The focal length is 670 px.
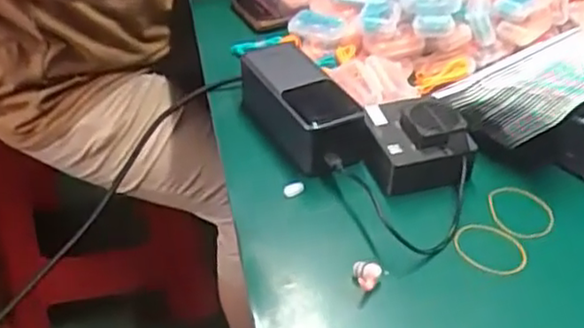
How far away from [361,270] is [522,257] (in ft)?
0.384

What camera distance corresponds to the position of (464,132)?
0.505m

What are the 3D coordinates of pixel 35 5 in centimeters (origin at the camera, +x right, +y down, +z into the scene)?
(-32.1, -19.9, 83.8)

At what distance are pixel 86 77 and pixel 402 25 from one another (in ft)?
1.493

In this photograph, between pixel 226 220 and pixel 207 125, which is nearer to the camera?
pixel 207 125

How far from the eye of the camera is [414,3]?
0.621 metres

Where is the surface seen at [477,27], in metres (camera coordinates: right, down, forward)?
(0.174, -0.128, 0.630)

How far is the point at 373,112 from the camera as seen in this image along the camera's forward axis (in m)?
0.554

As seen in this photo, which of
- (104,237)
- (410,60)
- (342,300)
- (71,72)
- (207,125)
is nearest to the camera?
(342,300)

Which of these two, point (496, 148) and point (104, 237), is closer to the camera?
point (496, 148)

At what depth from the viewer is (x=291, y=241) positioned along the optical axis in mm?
474

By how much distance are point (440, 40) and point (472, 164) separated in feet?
0.486

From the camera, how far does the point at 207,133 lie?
82.1 centimetres

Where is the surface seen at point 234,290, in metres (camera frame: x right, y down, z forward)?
(-0.088, 0.195, 1.025)

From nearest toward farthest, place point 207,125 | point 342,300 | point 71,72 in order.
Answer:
point 342,300
point 207,125
point 71,72

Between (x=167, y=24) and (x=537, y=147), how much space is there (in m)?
0.560

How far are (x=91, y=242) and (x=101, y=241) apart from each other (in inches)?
0.63

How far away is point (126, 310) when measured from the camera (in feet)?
3.927

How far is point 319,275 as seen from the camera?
1.472ft

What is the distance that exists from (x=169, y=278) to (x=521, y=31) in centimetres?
73.9

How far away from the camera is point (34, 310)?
120.7 cm

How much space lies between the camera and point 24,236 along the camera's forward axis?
163.5 cm

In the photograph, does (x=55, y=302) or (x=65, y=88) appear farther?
(x=55, y=302)
